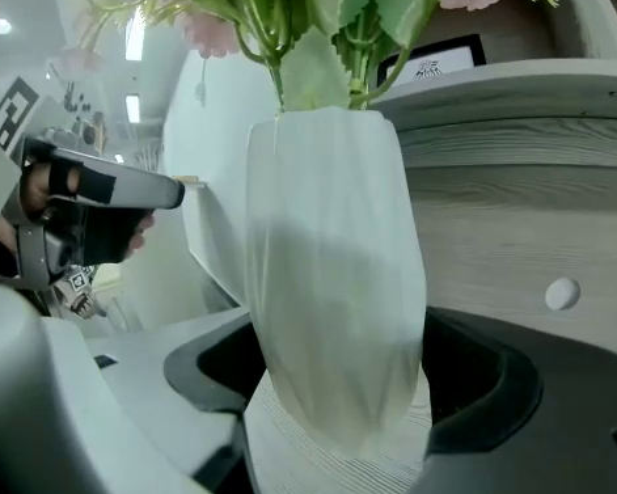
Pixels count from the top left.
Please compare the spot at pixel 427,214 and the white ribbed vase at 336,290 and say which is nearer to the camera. The white ribbed vase at 336,290
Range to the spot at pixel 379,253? 7.6 centimeters
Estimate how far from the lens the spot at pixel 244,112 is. 60.1 centimeters
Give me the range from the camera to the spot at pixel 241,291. 100.1 centimeters
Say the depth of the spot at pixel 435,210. 23.0 centimeters
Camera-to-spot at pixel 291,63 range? 7.2 centimeters
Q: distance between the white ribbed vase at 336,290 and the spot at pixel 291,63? 10.7 centimeters
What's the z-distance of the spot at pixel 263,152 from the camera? 8.0 centimeters
